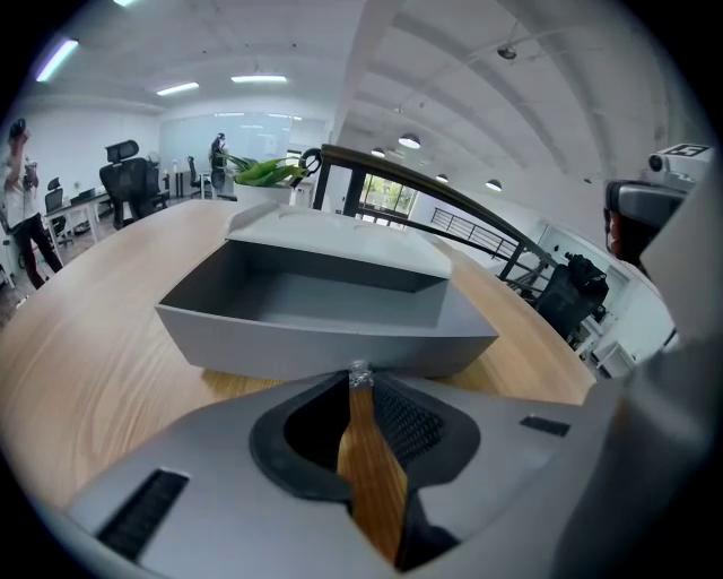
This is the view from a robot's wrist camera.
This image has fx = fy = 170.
How far does the point at (298, 219) lie from the point of view of this shot? Use centimetres. -> The point at (298, 219) sits about 20.7 centimetres away.
Camera-to-point at (357, 171) range? Use centimetres. -> About 66.0 centimetres from the camera.
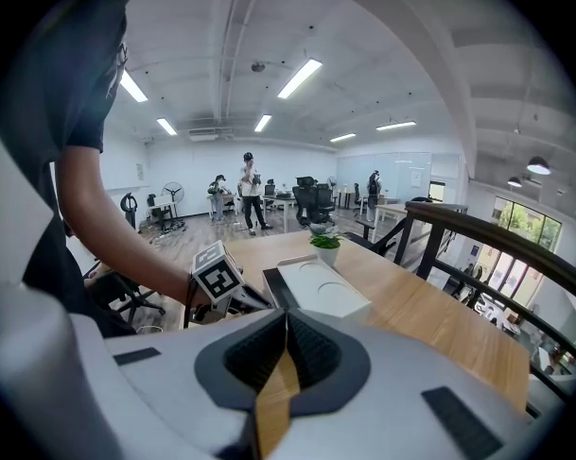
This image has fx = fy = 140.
How far does the point at (319, 239) lie from the point of view of this shot? Use centimetres. -> The point at (319, 239) sits about 49.3 centimetres away.
Camera-to-box at (319, 286) range? Use centimetres. -> About 33.7 centimetres from the camera.
